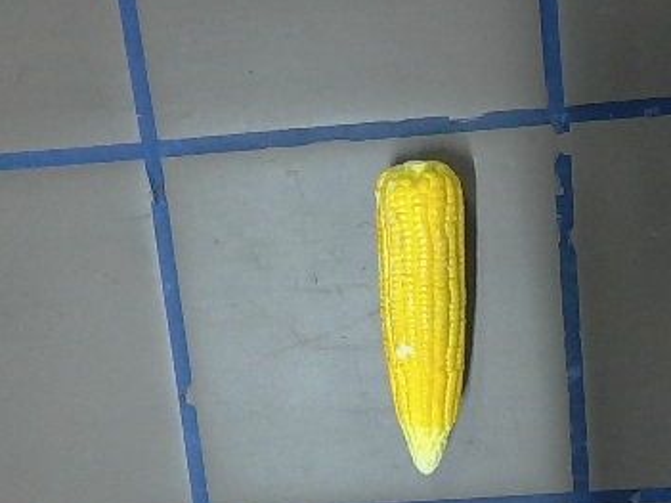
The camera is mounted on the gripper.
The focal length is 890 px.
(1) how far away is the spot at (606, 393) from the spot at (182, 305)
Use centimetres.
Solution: Around 26.3 cm.
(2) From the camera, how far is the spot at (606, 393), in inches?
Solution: The spot at (606, 393) sits about 20.7 in away.
